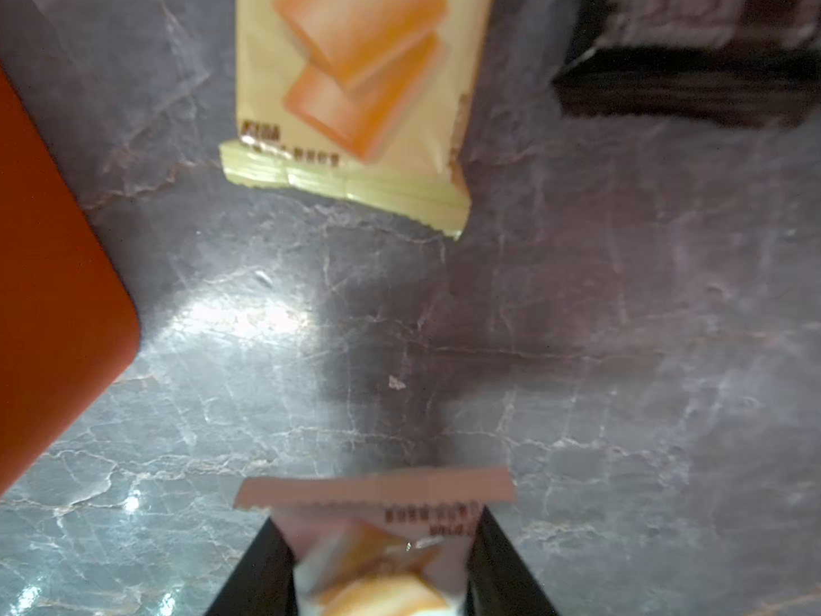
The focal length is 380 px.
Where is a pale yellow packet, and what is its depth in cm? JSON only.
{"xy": [358, 52], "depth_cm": 6.8}
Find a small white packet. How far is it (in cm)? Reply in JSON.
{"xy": [377, 535], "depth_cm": 7.8}
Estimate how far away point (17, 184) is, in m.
0.081
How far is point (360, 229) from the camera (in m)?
0.096
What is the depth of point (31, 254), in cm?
8.1
